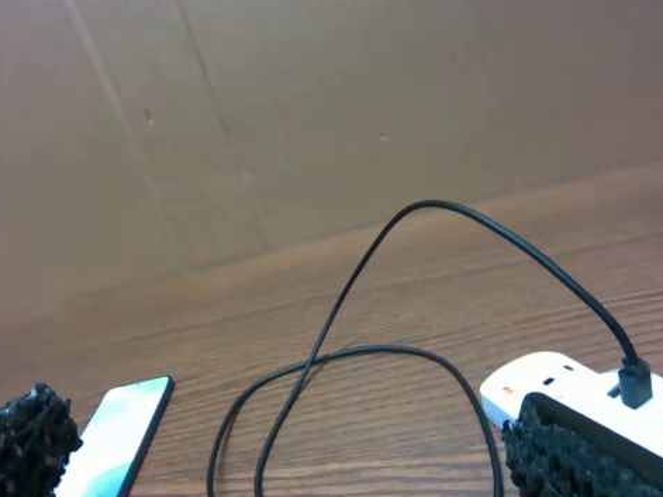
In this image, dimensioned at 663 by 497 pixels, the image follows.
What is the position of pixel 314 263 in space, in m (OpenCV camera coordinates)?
(-0.023, 0.020, 0.586)

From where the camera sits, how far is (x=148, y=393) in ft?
1.388

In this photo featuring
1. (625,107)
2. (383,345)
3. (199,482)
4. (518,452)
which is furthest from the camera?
(625,107)

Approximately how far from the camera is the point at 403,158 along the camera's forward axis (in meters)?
0.599

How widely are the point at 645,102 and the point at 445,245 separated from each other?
0.287 metres

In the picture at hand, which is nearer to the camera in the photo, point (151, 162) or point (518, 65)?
point (518, 65)

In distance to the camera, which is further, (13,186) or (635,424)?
(13,186)

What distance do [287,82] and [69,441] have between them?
0.538 m

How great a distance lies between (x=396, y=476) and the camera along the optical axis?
29.1cm

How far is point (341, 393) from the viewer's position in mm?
368

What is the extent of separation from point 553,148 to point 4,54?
72.1 cm

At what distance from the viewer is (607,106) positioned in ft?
1.824

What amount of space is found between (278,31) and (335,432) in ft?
1.481

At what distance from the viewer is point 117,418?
0.402 metres

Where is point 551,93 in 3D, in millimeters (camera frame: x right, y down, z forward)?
(257, -182, 554)

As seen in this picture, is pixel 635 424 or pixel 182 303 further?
pixel 182 303

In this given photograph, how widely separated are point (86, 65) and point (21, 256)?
1.126ft

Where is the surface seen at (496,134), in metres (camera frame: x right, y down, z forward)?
(0.202, -0.141, 0.578)

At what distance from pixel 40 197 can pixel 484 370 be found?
661mm

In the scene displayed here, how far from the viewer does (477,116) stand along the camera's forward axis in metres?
0.570

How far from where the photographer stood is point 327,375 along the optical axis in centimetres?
39.2

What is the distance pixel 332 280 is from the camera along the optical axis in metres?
0.535

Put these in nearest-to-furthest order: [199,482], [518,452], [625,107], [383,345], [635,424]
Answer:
1. [518,452]
2. [635,424]
3. [199,482]
4. [383,345]
5. [625,107]
